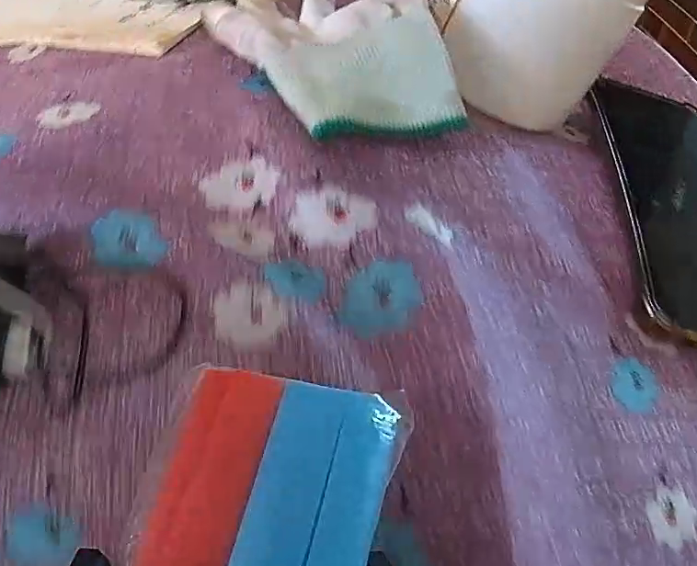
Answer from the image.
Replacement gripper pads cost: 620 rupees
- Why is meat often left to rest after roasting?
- Resting lets the juices settle back into the meat, so less runs out when it is cut.
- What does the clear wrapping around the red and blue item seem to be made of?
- Clear plastic
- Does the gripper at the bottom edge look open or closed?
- Open
- Please report the distance between the lens and the floral tabletop @ column 557, row 424. [cm] Answer in a sentence.
- Relative to the camera, the floral tabletop @ column 557, row 424 sits at a depth of 15.3 cm.
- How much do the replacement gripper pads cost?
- 620 rupees
- Measure how far the floral tabletop @ column 557, row 424 and the surface at column 668, row 481 are from each other. [cm] Answer in a sentence.
- The distance from the floral tabletop @ column 557, row 424 to the surface at column 668, row 481 is 4.5 cm.
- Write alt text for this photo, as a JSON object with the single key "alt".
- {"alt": "A red and blue item in clear wrapping on a purple flowered cloth, with a knitted glove, a white container and a dark phone nearby"}
